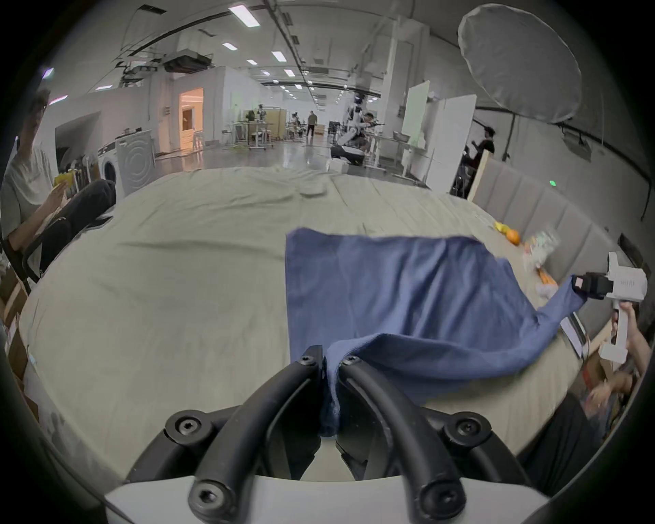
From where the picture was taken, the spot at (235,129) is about 4963 millimetres away.
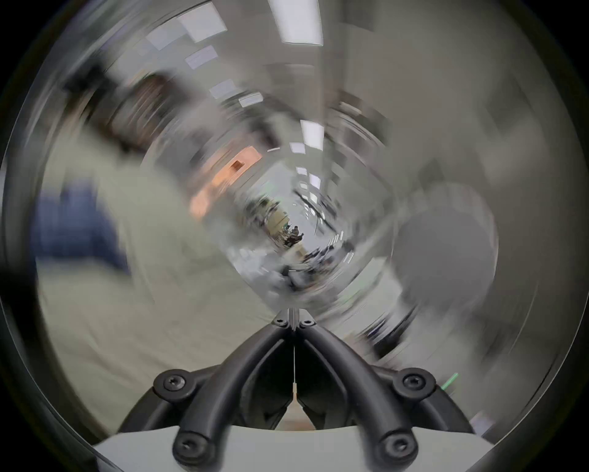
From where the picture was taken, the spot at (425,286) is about 980 millimetres away.
